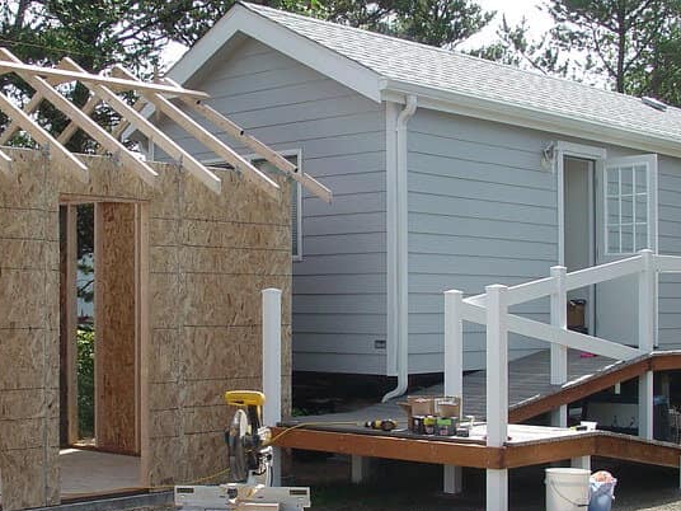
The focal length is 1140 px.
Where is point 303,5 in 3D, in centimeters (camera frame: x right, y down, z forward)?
(-73, -477, 2209)

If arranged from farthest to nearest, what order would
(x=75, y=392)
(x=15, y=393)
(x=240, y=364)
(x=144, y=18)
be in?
(x=144, y=18) > (x=75, y=392) > (x=240, y=364) > (x=15, y=393)

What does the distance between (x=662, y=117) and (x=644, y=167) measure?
9.42ft

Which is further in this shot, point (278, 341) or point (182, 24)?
point (182, 24)

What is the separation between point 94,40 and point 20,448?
13.0m

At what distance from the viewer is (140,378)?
33.0 ft

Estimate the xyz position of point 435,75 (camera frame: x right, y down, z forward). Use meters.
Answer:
(1.00, -1.90, 12.28)

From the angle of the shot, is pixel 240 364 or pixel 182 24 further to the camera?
pixel 182 24

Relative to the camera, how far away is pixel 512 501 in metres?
10.2

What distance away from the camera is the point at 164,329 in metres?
9.69

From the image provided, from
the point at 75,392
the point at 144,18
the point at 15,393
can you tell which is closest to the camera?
the point at 15,393

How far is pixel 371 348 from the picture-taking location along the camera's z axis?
37.7ft

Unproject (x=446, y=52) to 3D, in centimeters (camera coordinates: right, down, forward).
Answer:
(135, -260, 1491)

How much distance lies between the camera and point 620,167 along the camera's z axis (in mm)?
14029

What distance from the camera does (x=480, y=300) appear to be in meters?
10.5

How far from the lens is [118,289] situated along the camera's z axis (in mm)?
11975

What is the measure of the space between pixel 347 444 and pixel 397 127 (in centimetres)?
344

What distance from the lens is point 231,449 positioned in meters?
6.58

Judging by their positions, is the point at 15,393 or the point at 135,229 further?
the point at 135,229

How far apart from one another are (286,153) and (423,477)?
3.71 m

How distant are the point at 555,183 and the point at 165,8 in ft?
34.0

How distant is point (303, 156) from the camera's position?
12083 millimetres

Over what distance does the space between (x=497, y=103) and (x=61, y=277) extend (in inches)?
198
